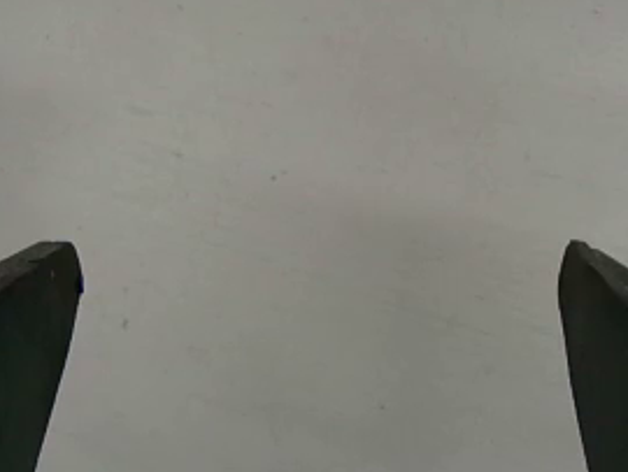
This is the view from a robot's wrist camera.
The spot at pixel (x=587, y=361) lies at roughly 0.14 m from the camera.
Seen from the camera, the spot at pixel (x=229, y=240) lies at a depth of 0.32 m.
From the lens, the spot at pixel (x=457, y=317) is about 0.29 m away.
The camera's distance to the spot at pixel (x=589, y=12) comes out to 0.30 m.
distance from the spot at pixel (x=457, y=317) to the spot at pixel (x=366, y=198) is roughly 0.05 m
